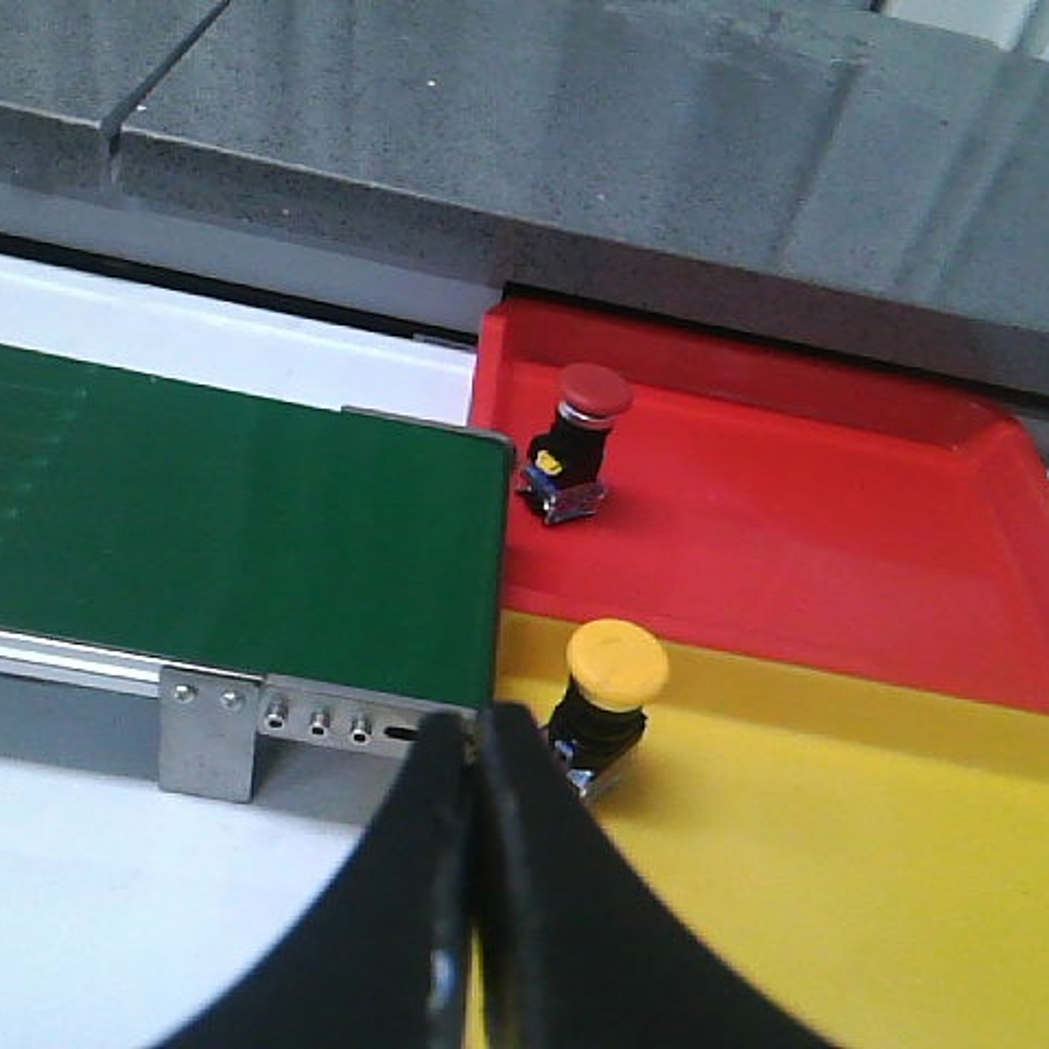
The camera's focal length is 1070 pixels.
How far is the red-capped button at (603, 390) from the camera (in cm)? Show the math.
Actual size ≈ 3.4 cm
Endpoints: (560, 390), (630, 390)
Apparent size = 630 - 560 = 70 px
Distance from the camera = focal length · actual size / apparent size = 1070 · 3.4 / 70 = 52.0 cm
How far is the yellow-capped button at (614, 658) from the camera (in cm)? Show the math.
Actual size ≈ 3.5 cm
Endpoints: (596, 621), (639, 707)
Apparent size = √((639 - 596)² + (707 - 621)²) = 96 px
Distance from the camera = focal length · actual size / apparent size = 1070 · 3.5 / 96 = 39.0 cm
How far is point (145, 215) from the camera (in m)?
0.612
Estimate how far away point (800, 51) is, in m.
0.917
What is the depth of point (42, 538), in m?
0.382
